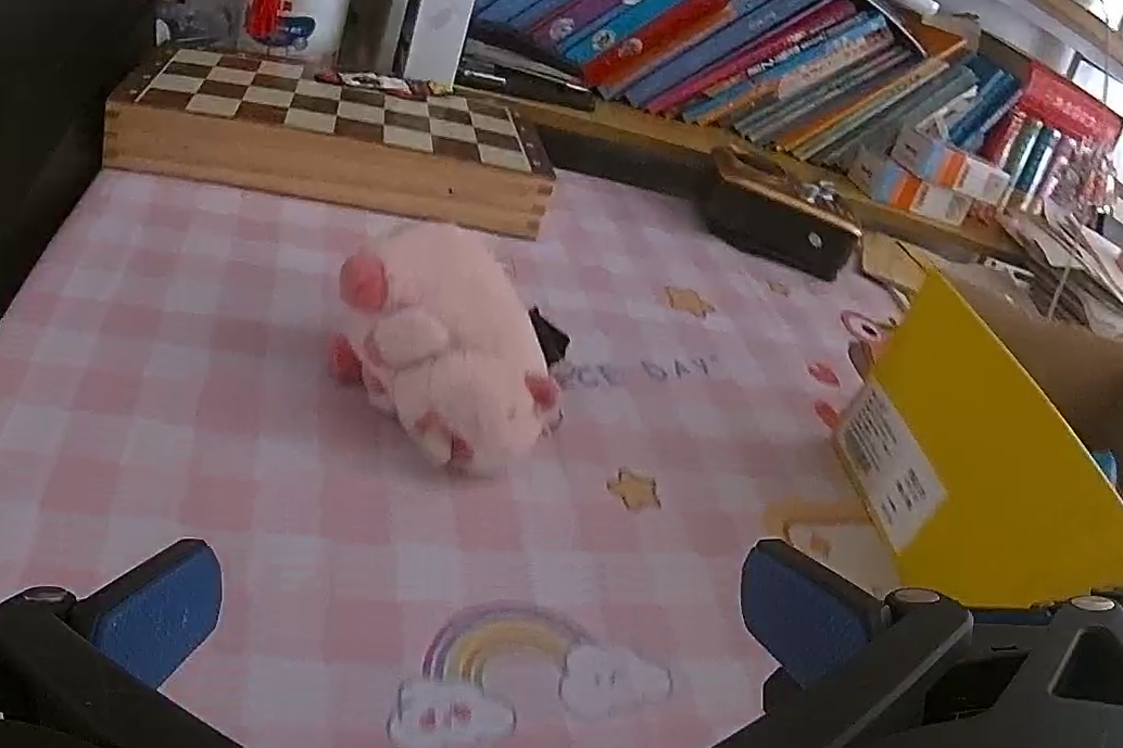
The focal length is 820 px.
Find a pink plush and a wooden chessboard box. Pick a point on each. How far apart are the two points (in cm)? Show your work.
Pink plush: at (438, 340), depth: about 30.3 cm
Wooden chessboard box: at (238, 119), depth: about 45.6 cm
Gap in the image plane: about 18.5 cm
Depth gap = 45.6 - 30.3 = 15.3 cm
Straight-line distance = sqrt(gap in the image plane^2 + depth gap^2) = sqrt(18.5^2 + 15.3^2) = 24.0 cm
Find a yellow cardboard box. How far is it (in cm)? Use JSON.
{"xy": [969, 433], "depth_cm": 32.0}
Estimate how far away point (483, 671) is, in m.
0.258
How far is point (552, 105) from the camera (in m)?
0.651
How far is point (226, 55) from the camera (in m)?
0.540
